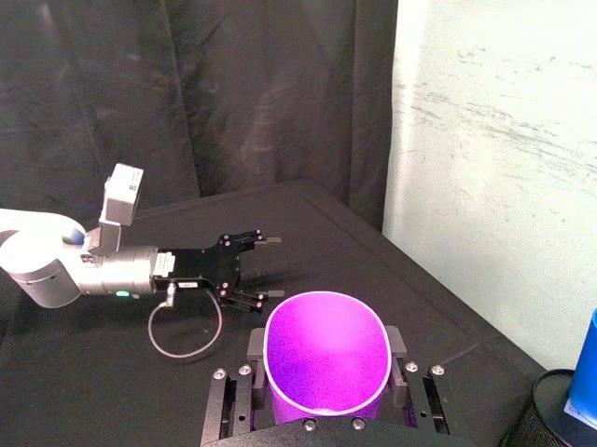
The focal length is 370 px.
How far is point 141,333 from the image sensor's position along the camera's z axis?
0.491 meters

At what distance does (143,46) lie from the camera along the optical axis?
68.0 centimetres

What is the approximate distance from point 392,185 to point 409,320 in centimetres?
66.4

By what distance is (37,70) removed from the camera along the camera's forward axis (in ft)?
2.093

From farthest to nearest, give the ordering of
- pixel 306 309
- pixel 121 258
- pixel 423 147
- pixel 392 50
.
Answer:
pixel 423 147, pixel 392 50, pixel 121 258, pixel 306 309

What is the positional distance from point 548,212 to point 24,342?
85.6 centimetres

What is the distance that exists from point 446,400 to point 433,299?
0.440 metres

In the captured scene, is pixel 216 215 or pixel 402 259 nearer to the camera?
pixel 402 259

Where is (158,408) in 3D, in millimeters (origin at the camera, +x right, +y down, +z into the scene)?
(-153, 202, 398)

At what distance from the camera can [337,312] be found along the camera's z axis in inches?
6.52

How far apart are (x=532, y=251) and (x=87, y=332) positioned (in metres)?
0.779

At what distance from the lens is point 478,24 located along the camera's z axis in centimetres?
71.4

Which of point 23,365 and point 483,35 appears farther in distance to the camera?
point 483,35

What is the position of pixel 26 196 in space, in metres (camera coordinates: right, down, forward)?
(-0.537, -0.054, 0.721)

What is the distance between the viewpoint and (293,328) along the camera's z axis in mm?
167

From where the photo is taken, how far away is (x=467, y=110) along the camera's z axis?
78.4 cm

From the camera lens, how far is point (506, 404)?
39.5 centimetres

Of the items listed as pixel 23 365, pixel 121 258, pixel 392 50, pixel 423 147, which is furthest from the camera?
pixel 423 147

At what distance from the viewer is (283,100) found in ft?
2.714

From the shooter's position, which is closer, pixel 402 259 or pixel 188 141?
pixel 402 259

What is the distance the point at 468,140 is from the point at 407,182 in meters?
0.255

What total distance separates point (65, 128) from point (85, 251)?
440mm

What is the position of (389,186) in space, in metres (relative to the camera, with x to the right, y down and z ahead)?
(0.280, -0.115, 1.123)
